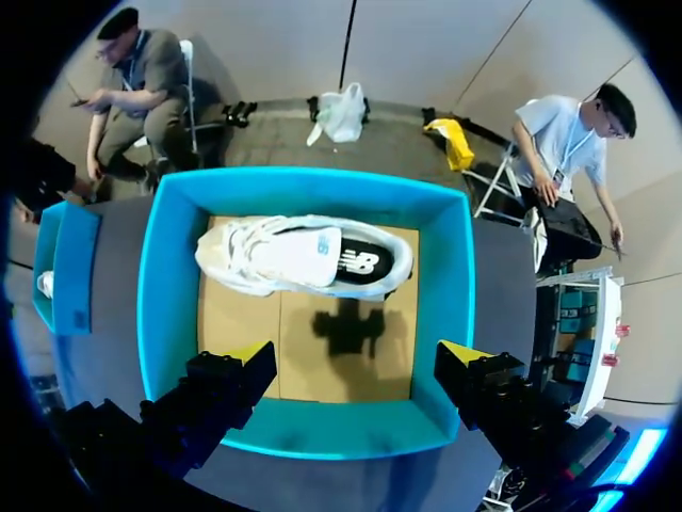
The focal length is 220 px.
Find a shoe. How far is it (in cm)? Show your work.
Location: (254, 251)
Opposite edges: (303, 291), (305, 216)
Span in pixels = √((305 − 303)² + (291 − 216)²) = 75 px
Actual span ≈ 8.1 cm
Depth = focal length × actual span ÷ span in pixels = 220 × 8.1 ÷ 75 = 23.8 cm
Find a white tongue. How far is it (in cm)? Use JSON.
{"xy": [302, 256], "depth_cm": 23.4}
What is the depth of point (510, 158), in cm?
90.7
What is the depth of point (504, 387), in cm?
6.0
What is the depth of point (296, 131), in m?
1.233
